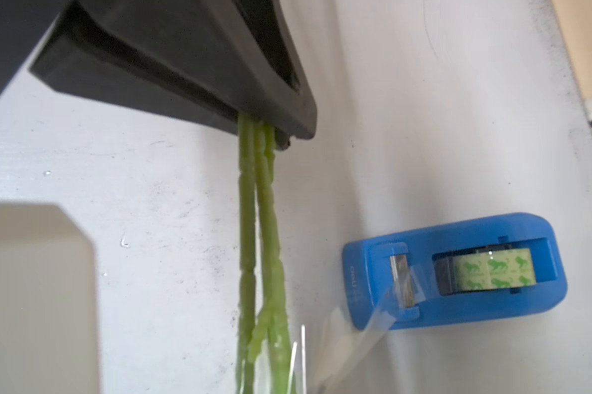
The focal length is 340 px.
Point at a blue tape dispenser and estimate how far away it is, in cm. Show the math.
Position in the image: (482, 269)
Endpoints: (346, 288), (560, 258)
Size in pixels = sqrt((560 - 346)^2 + (288 - 258)^2) = 216 px
Physical size ≈ 12.0 cm
Distance from the camera = focal length * physical size / size in pixels = 340 * 12.0 / 216 = 18.9 cm
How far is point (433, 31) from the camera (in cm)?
27.1
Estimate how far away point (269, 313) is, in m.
0.068
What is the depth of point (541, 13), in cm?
31.0
